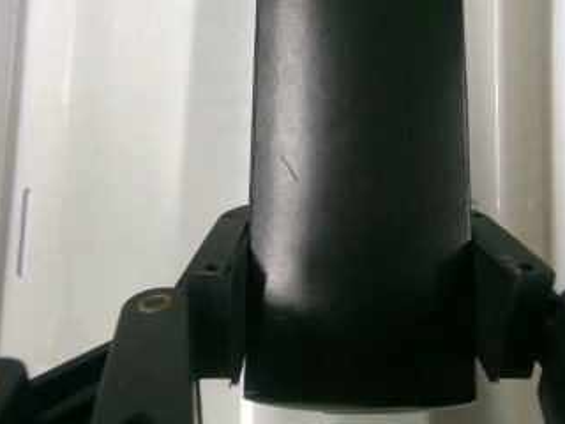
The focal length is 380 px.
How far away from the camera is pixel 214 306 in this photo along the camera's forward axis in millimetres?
73

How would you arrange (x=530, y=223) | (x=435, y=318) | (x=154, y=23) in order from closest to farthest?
(x=435, y=318) → (x=530, y=223) → (x=154, y=23)

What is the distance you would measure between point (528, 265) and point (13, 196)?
183 millimetres

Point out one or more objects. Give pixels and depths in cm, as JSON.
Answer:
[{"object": "long black box", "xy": [361, 204], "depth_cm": 8.1}]

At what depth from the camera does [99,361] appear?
6.9cm

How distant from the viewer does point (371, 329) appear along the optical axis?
0.078m

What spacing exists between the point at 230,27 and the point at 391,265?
12.2 cm

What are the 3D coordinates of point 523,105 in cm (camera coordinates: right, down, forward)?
(9.1, -4.0, 13.7)

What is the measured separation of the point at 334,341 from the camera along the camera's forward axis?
7.9 cm

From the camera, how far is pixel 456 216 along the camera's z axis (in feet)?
0.263

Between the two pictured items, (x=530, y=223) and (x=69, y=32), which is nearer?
(x=530, y=223)

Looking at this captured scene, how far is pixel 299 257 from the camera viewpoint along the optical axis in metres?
0.083

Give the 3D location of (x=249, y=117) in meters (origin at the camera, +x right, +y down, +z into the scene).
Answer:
(-0.012, -0.037, 0.152)

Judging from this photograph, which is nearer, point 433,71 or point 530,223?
point 433,71

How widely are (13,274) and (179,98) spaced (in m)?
0.098

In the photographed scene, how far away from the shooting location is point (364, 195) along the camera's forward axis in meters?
0.081

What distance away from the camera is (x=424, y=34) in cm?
8.0
